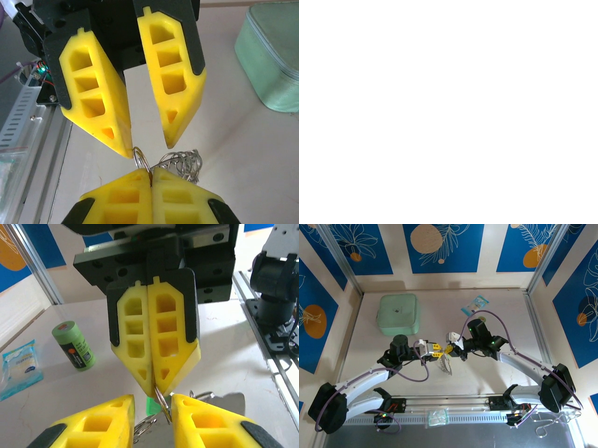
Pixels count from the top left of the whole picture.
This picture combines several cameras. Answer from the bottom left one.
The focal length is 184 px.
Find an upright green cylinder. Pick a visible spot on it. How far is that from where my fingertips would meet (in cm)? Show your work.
Where the fingertips would meet: at (152, 404), depth: about 9.4 cm
Upright green cylinder: at (75, 345), depth: about 37.4 cm
Forward = object depth - fingertip depth = 37.4 - 9.4 = 28.0 cm
Right of the fingertips: about -15.3 cm
Down from the fingertips: about -1.5 cm
Straight-line distance = sqrt(forward^2 + right^2 + down^2) = sqrt(28.0^2 + (-15.3)^2 + (-1.5)^2) = 31.9 cm
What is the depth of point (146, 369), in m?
0.103
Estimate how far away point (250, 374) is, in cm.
32.0
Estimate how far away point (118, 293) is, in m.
0.108
